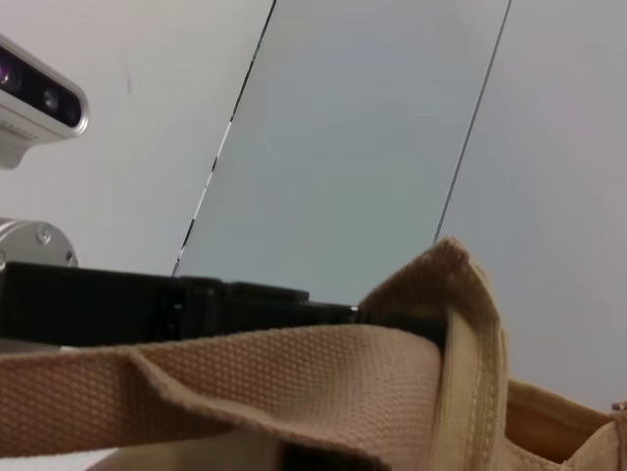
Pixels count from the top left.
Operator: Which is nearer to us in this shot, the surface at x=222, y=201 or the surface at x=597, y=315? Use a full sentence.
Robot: Comparing how far the surface at x=222, y=201 and the surface at x=597, y=315 are from the camera, the nearer is the surface at x=597, y=315.
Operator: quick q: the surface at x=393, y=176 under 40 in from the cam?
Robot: yes
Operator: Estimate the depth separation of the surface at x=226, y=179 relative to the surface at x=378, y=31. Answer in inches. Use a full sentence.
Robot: The camera's distance to the surface at x=226, y=179 is greater than its distance to the surface at x=378, y=31 by 5 in.
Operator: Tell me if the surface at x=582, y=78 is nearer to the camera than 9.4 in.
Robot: no
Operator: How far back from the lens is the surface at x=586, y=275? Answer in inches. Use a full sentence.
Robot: The surface at x=586, y=275 sits 20 in from the camera.
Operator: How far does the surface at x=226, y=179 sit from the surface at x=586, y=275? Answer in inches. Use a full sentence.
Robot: The real-world distance between the surface at x=586, y=275 and the surface at x=226, y=179 is approximately 21 in.
